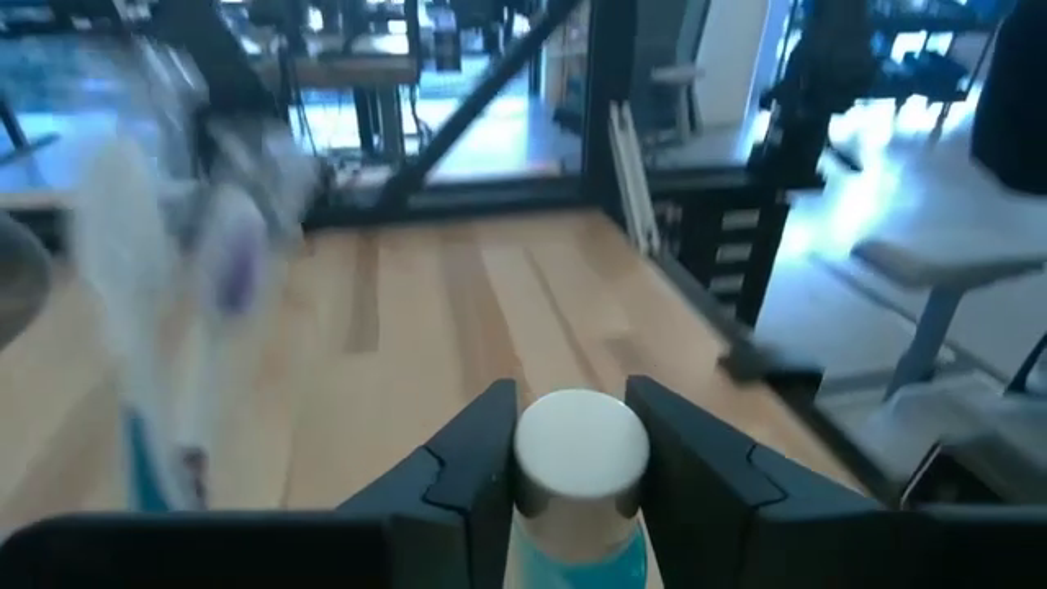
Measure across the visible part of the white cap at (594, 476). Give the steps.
Actual span ≈ 2.0 cm
Edges: (519, 476), (642, 476)
Span in the image = 642 - 519 = 123 px
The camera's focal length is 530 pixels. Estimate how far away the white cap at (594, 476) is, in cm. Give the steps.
Depth = focal length · actual span / span in the image = 530 · 2.0 / 123 = 8.6 cm
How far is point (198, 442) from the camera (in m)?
0.136
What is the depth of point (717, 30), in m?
3.707
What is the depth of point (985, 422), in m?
0.575
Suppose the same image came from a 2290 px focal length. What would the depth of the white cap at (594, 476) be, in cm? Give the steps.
Depth = focal length · actual span / span in the image = 2290 · 2.0 / 123 = 37.2 cm
